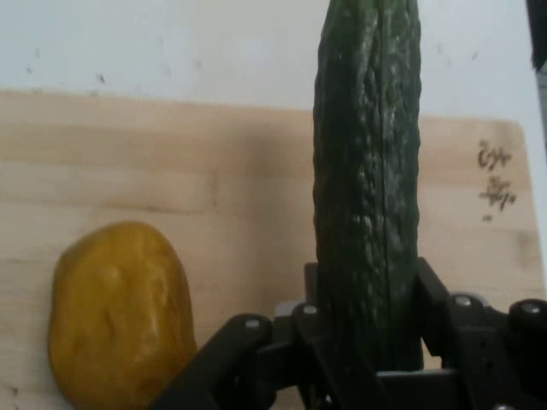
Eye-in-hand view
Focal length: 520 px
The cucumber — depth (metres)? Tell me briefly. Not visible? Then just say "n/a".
The cucumber has a depth from the camera of 0.151 m.
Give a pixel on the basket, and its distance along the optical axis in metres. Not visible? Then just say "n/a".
n/a
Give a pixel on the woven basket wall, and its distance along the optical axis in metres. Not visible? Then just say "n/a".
n/a
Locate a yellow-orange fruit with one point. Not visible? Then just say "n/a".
<120, 311>
